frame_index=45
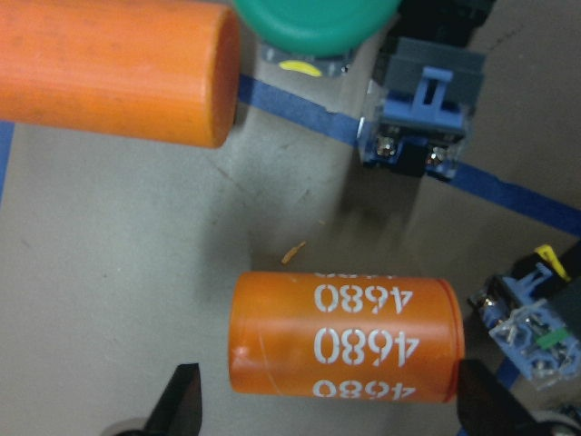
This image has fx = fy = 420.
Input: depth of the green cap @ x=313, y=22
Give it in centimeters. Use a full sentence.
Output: From where the picture was taken, the green cap @ x=313, y=22 is about 8.4 cm away.
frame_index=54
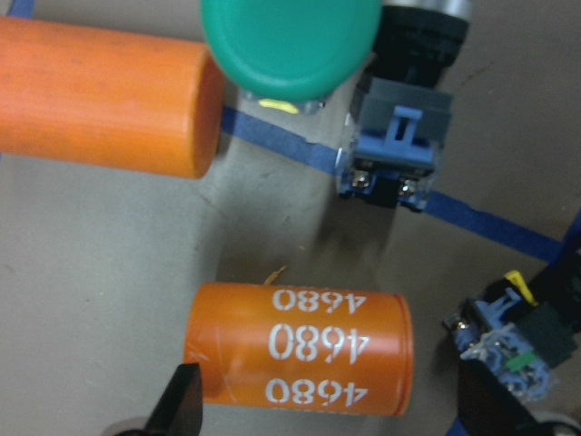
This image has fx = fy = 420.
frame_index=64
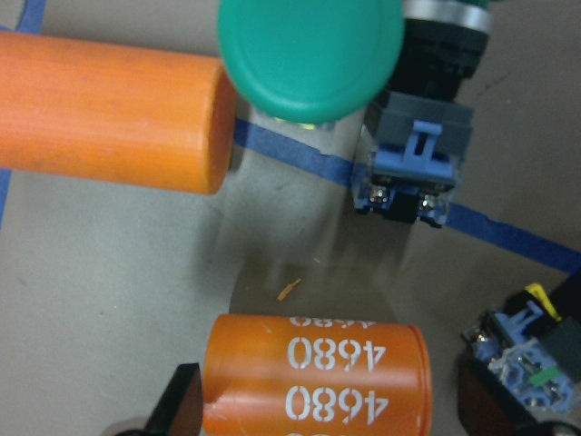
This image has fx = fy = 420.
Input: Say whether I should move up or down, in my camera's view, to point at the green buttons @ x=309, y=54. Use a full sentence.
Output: Aiming the end effector at the green buttons @ x=309, y=54 requires, in the camera image, a move up.
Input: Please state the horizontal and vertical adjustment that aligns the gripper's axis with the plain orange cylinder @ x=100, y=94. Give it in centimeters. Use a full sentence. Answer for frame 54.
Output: To face the plain orange cylinder @ x=100, y=94 head-on, the hand should translate 7.0 cm left and 9.8 cm up.
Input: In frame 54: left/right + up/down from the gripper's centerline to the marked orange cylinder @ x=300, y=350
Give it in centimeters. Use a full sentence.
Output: The planar move that aligns the end effector with the marked orange cylinder @ x=300, y=350 is 1.0 cm left and 1.6 cm up.
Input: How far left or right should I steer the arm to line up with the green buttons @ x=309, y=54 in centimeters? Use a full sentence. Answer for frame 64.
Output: Relative to the jaws, the side-to-side position of the green buttons @ x=309, y=54 is 0.9 cm left.
